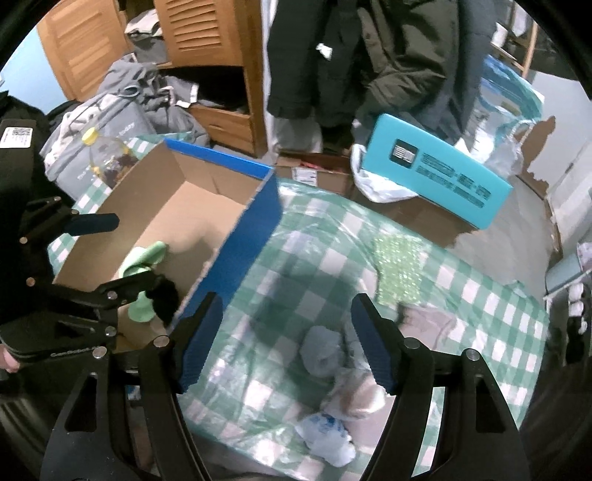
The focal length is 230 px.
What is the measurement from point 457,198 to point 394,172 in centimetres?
15.7

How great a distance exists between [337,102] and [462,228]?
0.44m

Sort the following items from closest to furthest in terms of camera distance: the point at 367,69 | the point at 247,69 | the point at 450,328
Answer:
1. the point at 450,328
2. the point at 367,69
3. the point at 247,69

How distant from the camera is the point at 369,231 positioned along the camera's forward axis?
334 millimetres

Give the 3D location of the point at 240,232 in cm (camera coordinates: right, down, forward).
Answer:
(-4.9, -0.7, 24.2)

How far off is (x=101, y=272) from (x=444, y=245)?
84.4 centimetres

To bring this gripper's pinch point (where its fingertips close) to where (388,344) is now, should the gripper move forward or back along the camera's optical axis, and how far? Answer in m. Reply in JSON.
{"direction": "back", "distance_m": 0.057}

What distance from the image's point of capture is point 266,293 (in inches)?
11.62

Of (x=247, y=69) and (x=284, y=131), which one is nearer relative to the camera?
(x=247, y=69)

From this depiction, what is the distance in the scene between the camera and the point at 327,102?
46.1 cm

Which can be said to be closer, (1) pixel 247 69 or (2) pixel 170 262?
(2) pixel 170 262

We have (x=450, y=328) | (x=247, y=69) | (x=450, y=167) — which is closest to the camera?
(x=450, y=328)

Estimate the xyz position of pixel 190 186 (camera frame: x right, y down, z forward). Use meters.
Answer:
(-0.185, -0.102, 0.405)

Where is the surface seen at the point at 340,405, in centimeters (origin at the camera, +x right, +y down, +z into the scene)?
(5.3, 16.5, 17.8)

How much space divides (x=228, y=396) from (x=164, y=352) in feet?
0.75

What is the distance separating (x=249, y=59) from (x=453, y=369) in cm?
80.0

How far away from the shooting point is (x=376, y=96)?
0.35 meters

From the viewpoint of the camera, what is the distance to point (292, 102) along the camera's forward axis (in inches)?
18.86

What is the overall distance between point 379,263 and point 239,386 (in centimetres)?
25.3

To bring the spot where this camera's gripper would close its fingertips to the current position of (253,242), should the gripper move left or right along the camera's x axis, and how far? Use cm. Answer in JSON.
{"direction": "left", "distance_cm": 4.3}

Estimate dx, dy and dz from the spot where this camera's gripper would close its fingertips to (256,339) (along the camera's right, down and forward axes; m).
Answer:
(-0.039, 0.090, 0.139)

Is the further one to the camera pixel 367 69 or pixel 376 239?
pixel 367 69

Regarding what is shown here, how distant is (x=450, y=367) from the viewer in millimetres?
60

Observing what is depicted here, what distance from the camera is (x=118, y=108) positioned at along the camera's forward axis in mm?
426

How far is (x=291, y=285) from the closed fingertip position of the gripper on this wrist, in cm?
17.3

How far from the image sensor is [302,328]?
27.8cm

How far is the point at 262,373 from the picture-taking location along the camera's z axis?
0.25 m
